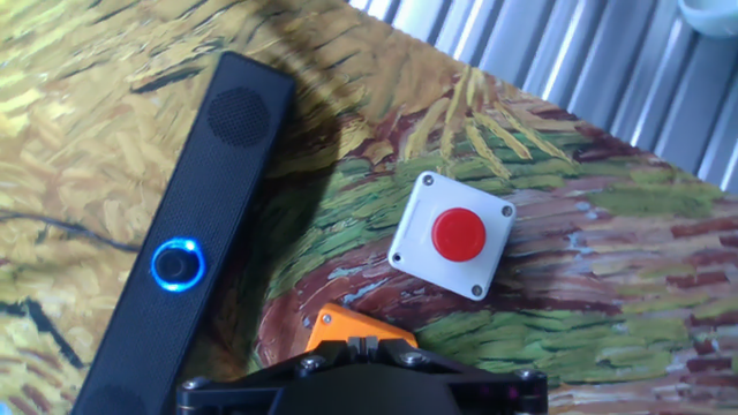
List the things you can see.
A black speaker bar, a white box with a red button, an orange object, a thin cable, a ridged metallic surface, part of a pale rounded object and a black gripper.

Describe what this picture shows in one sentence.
A gripper reaches over a surface with a painted, brushstroke-like pattern, where a black speaker bar with a glowing blue ring lies near a white box with a red button and a partly hidden orange object.

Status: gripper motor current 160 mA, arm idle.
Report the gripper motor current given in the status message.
160 mA

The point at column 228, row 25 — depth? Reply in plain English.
The depth is 43.2 cm.

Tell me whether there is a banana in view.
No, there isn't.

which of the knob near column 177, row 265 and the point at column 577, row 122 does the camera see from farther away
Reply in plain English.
The more distant is the point at column 577, row 122.

